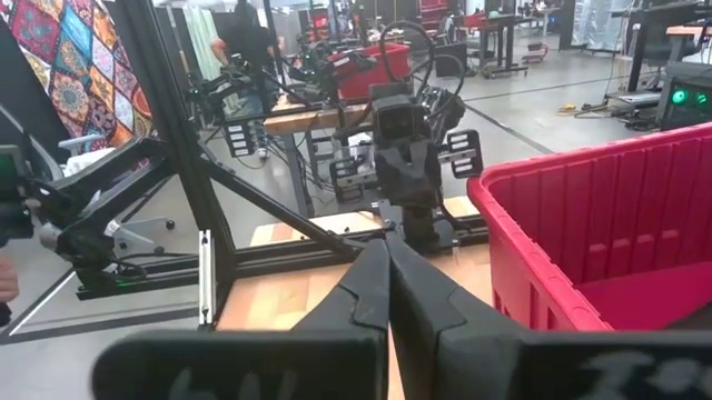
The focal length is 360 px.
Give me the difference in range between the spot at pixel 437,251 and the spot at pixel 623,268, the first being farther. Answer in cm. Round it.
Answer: The spot at pixel 437,251 sits 14 centimetres further back.
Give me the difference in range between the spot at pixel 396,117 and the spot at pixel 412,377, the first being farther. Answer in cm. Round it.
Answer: The spot at pixel 396,117 sits 36 centimetres further back.
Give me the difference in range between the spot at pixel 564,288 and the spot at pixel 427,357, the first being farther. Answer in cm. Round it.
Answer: The spot at pixel 564,288 sits 19 centimetres further back.
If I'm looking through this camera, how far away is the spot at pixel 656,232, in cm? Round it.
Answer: 47 centimetres or so.
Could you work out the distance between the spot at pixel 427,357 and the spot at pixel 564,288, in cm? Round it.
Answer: The distance is about 23 centimetres.
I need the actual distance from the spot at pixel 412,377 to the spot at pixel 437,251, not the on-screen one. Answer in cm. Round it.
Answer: Roughly 58 centimetres.
